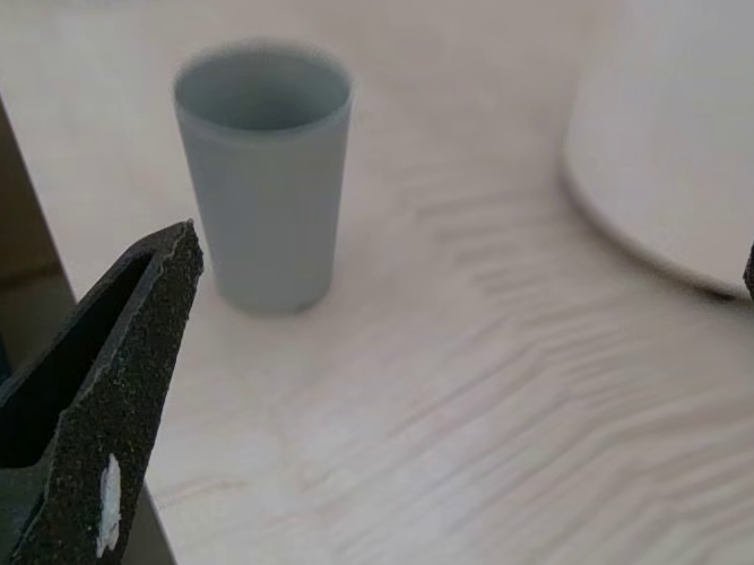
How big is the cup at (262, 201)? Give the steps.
Actual size ≈ 12.6 cm
Edge pixels: (262, 43), (262, 315)
Size in the image = 315 - 43 = 272 px
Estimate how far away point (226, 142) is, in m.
0.283
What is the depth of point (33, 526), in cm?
7.0
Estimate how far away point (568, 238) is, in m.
0.424
